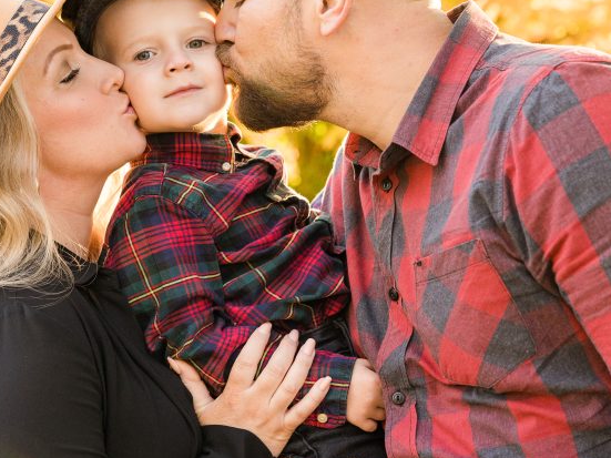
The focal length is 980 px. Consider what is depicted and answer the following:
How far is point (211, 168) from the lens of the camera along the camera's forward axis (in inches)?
108

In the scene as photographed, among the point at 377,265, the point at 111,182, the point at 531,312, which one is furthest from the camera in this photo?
the point at 111,182

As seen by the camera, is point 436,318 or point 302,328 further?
point 302,328

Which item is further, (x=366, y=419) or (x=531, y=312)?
(x=366, y=419)

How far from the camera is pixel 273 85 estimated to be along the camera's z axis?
96.9 inches

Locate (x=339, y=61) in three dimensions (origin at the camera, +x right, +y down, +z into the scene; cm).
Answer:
(8, -40, 234)

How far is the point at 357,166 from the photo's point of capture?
2.62 meters

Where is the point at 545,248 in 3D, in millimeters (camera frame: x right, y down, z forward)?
(451, 36, 1898)

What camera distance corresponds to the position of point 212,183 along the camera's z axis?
104 inches

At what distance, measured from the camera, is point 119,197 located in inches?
110

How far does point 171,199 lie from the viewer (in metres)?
2.57

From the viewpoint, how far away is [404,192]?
227 cm

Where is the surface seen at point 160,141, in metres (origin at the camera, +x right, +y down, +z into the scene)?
(-0.41, -0.25, 2.75)

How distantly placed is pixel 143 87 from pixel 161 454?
3.25 feet

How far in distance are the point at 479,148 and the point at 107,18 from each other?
1221 mm

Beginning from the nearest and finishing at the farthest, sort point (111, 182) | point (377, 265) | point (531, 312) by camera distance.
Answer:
point (531, 312)
point (377, 265)
point (111, 182)

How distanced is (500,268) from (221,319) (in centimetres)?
80

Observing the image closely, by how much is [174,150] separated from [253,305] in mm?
514

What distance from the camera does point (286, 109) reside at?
2490 mm

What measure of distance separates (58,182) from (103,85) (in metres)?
0.29

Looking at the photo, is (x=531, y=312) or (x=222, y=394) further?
(x=222, y=394)

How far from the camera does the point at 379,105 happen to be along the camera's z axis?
2.34m

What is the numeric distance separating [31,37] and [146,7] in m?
0.47
